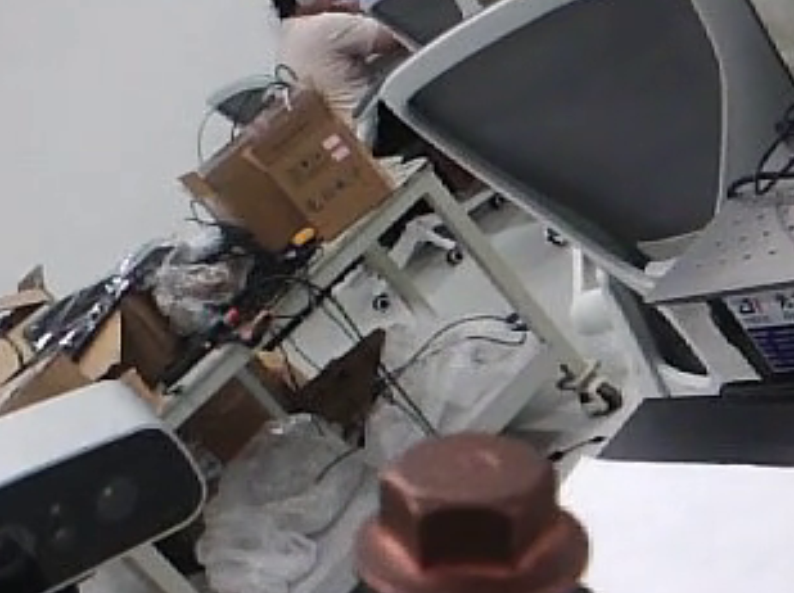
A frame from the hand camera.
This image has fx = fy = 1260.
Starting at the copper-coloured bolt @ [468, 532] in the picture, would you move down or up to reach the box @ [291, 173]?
up
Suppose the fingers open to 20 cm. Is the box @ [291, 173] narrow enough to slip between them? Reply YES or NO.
NO
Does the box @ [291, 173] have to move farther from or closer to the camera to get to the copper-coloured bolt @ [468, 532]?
closer
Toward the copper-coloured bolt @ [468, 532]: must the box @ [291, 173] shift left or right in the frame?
right
